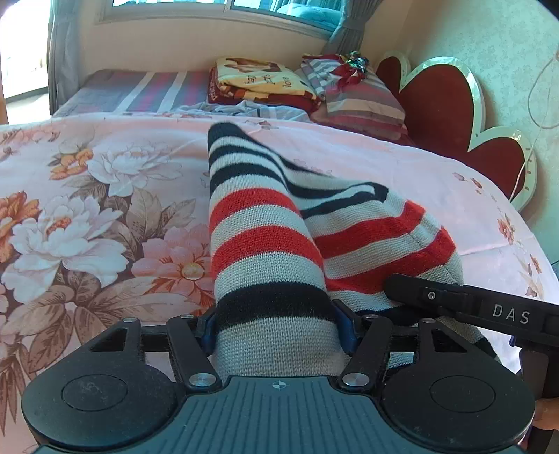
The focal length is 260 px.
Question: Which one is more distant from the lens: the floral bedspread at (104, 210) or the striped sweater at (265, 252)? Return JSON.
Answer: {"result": "floral bedspread"}

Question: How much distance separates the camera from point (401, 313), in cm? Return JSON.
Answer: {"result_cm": 15.1}

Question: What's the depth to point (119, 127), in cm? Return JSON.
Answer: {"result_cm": 28.2}

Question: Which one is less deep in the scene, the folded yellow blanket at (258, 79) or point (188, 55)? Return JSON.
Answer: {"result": "folded yellow blanket at (258, 79)"}

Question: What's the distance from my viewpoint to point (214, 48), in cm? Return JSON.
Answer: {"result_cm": 127.5}

